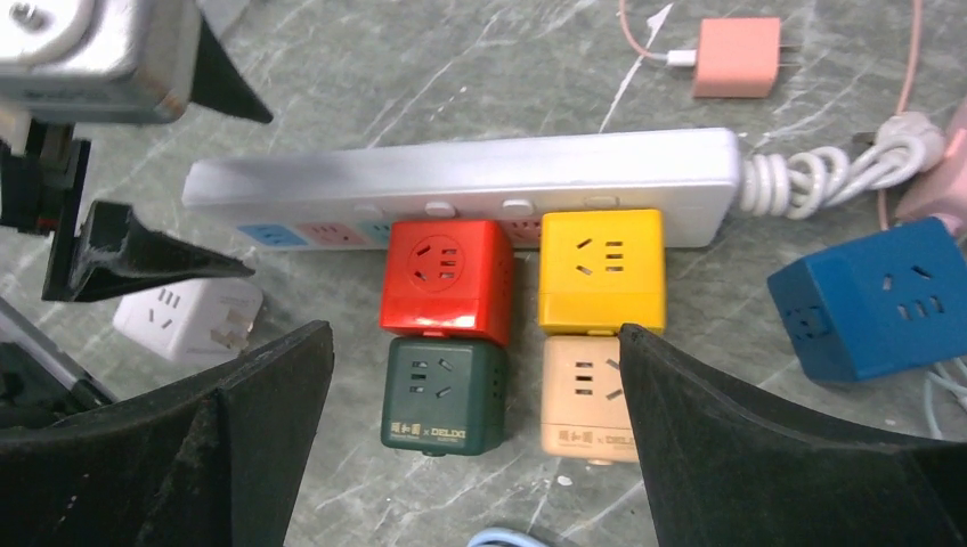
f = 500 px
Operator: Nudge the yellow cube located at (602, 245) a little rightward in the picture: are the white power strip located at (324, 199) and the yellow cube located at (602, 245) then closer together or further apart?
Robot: further apart
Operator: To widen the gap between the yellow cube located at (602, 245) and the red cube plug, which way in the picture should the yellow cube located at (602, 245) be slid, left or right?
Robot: right
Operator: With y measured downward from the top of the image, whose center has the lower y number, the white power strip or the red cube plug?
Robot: the white power strip
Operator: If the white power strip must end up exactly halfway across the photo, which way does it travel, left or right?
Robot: right
